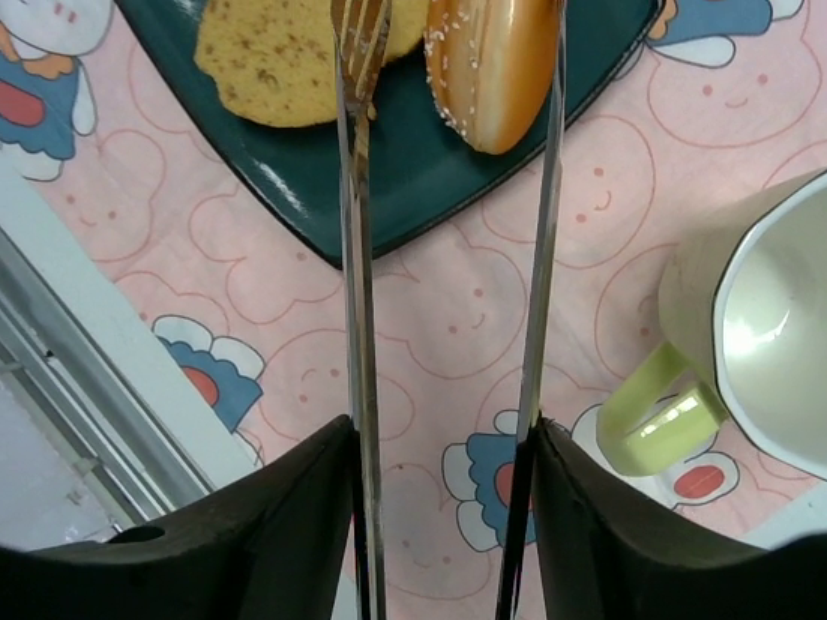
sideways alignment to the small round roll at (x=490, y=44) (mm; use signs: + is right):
12
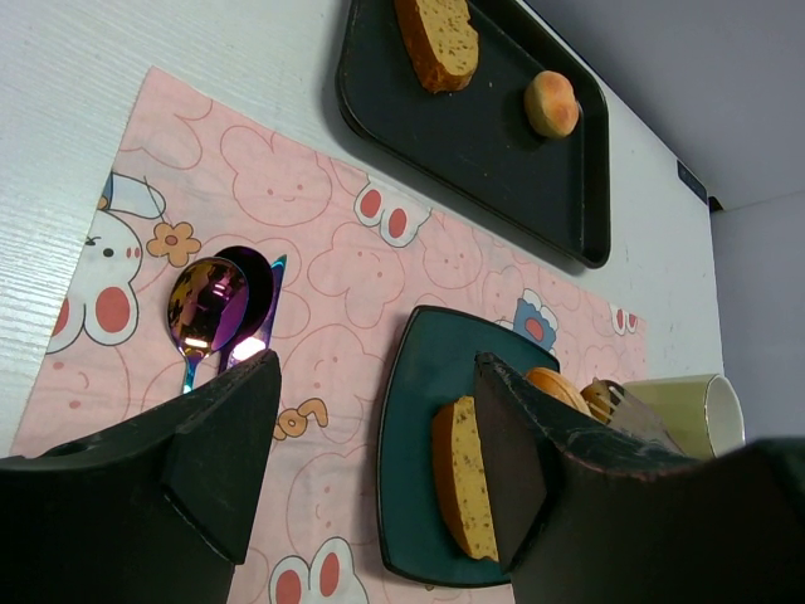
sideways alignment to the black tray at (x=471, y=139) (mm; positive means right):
73
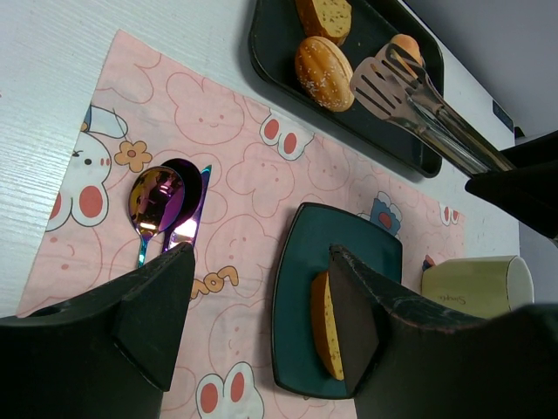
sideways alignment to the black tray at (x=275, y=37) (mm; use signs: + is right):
7
